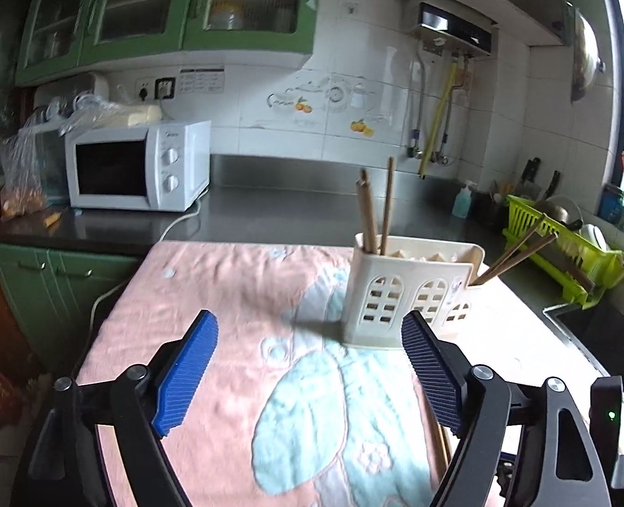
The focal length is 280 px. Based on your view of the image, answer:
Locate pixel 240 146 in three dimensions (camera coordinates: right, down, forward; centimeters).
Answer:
(-27.8, -40.8, 101.9)

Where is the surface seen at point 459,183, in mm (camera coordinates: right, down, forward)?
(678, -312, 1154)

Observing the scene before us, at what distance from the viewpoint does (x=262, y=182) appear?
107.9 centimetres

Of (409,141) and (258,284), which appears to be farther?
(409,141)

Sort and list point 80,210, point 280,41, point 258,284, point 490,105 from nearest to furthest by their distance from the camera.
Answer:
point 258,284, point 280,41, point 80,210, point 490,105

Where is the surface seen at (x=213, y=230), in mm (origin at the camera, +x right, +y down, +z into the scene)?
(-243, -54, 672)

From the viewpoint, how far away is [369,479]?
0.210 meters

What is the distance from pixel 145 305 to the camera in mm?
384

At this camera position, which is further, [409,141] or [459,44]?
[409,141]

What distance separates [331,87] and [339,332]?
3.068 feet

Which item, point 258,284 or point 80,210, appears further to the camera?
point 80,210

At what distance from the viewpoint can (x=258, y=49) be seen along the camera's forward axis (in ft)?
1.979

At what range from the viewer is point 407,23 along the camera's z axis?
79.7 centimetres

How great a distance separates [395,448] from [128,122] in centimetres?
92.8

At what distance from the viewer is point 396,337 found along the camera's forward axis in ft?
1.212

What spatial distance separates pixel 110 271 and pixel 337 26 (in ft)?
3.717

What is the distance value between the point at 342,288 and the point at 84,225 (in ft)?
2.363

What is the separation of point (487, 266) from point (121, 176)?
40.72 inches

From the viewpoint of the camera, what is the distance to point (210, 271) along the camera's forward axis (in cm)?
49.9

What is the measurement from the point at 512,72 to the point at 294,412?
4.656 ft

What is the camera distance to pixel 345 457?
232 mm

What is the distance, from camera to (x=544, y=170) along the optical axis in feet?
2.864

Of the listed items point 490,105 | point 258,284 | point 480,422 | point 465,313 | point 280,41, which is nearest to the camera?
point 480,422
